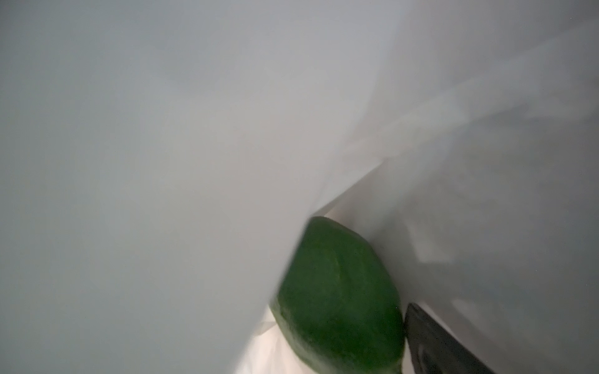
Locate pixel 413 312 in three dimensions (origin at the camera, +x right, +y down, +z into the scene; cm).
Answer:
(4.4, 4.5, 8.6)

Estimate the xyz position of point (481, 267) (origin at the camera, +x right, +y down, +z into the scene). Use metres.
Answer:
(0.068, 0.026, 0.081)

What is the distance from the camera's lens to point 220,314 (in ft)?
0.618

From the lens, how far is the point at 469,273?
0.276ft

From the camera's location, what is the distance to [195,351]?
80 millimetres

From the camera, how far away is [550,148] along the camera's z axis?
0.061 metres

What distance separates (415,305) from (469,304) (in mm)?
20

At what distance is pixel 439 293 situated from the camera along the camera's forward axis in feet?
0.314

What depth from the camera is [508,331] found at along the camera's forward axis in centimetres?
7.6

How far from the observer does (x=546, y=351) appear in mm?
67

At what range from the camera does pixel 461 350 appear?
0.067 m

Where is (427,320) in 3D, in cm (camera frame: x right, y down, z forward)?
(4.7, 4.5, 8.1)

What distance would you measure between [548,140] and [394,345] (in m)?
0.080

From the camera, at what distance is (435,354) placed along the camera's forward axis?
71mm
